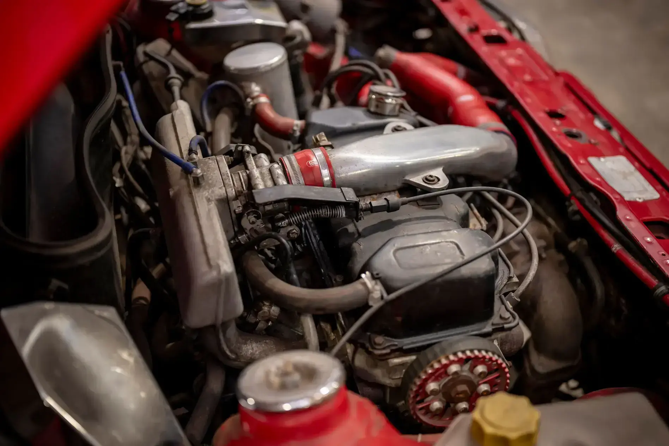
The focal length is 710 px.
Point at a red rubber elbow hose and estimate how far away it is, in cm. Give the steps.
Position in the image: (440, 88)
Endpoints: (378, 49), (510, 134)
Span in pixels = √((510 − 378)² + (134 − 49)²) = 157 px
Real span ≈ 24.5 cm
Distance from the camera = focal length × real span ÷ span in pixels = 710 × 24.5 ÷ 157 = 110.8 cm
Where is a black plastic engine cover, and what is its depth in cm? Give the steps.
Position in the image: (420, 260)
Endpoints: (353, 222), (492, 312)
Span in pixels = √((492 − 353)² + (312 − 222)²) = 166 px
Real span ≈ 17.9 cm
Distance from the camera = focal length × real span ÷ span in pixels = 710 × 17.9 ÷ 166 = 76.6 cm
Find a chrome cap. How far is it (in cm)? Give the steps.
Position in the image: (290, 381)
Endpoints: (237, 390), (342, 372)
Span in pixels = √((342 − 237)² + (390 − 372)²) = 107 px
Real span ≈ 9.5 cm
Distance from the camera = focal length × real span ÷ span in pixels = 710 × 9.5 ÷ 107 = 63.0 cm
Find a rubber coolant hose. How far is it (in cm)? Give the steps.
Position in the image: (303, 295)
Endpoints: (247, 276), (366, 304)
Span in pixels = √((366 − 247)² + (304 − 276)²) = 122 px
Real span ≈ 12.6 cm
Distance from the camera = focal length × real span ÷ span in pixels = 710 × 12.6 ÷ 122 = 73.3 cm
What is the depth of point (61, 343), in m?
0.591
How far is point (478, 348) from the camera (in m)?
0.744
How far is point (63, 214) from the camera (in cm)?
76.8
